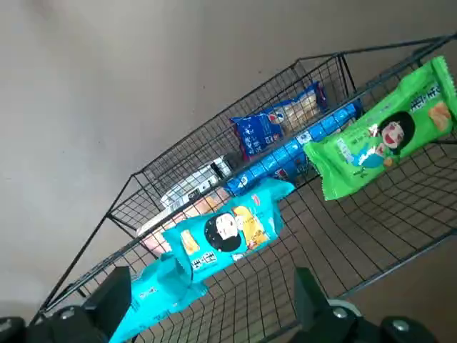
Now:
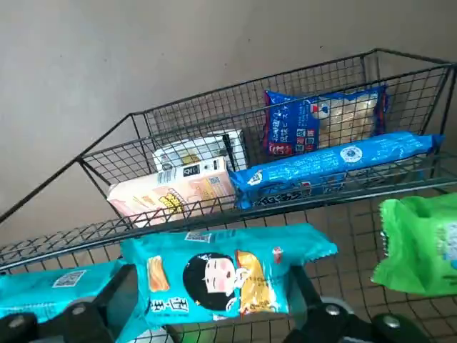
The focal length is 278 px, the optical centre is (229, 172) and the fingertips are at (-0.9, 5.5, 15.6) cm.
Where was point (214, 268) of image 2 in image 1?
[221, 222]
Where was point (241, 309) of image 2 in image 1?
[247, 243]
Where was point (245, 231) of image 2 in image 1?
[234, 198]
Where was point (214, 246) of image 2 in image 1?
[218, 210]
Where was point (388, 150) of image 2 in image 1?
[327, 124]
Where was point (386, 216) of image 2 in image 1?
[309, 152]
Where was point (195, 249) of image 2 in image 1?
[207, 216]
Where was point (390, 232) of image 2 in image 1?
[315, 161]
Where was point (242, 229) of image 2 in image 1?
[232, 196]
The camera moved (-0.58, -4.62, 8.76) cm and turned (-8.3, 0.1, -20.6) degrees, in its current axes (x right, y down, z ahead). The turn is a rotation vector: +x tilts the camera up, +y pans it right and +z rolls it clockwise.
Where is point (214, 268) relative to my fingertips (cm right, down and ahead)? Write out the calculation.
Same point in image 1: (221, 222)
Lens distortion: small
Without the rotation = (221, 222) rotated by (8.3, -0.1, 20.6) degrees = (211, 176)
Disparity in y = 176 − 268 = -92 px
Pixels from centre = 176 − 172 = 4 px
Depth = (focal length × move down − pixels from centre × move ahead) ÷ disparity = (278 × (-4.62) − 4 × 8.76) ÷ (-92) = (-1284.36 − 35.04) ÷ (-92) = -1319.4 ÷ (-92) = 14.3 cm
Right of the camera = (x − centre x) × depth ÷ focal length = (214 − 229) × 14.3 ÷ 278 = -0.8 cm
Down from the camera = (y − centre y) × depth ÷ focal length = (268 − 172) × 14.3 ÷ 278 = 4.9 cm
Offset = (right, down, depth) − fingertips = (-0.8, 4.9, 14.3) − (-0.9, 5.5, 15.6) = (0.1, -0.6, -1.3) cm
Would the fingertips close on that exact spot? yes
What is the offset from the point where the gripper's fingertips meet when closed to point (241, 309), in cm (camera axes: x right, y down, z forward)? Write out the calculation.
Same point in image 1: (247, 243)
Lens distortion: small
Without the rotation = (247, 243) rotated by (8.3, -0.1, 20.6) degrees = (228, 204)
Disparity in y = 204 − 309 = -105 px
Pixels from centre = 204 − 172 = 32 px
Depth = (focal length × move down − pixels from centre × move ahead) ÷ disparity = (278 × (-4.62) − 32 × 8.76) ÷ (-105) = (-1284.36 − 280.32) ÷ (-105) = -1564.68 ÷ (-105) = 14.9 cm
Right of the camera = (x − centre x) × depth ÷ focal length = (241 − 229) × 14.9 ÷ 278 = 0.6 cm
Down from the camera = (y − centre y) × depth ÷ focal length = (309 − 172) × 14.9 ÷ 278 = 7.3 cm
Offset = (right, down, depth) − fingertips = (0.6, 7.3, 14.9) − (-0.9, 5.5, 15.6) = (1.5, 1.8, -0.7) cm
Would the fingertips close on that exact spot? no
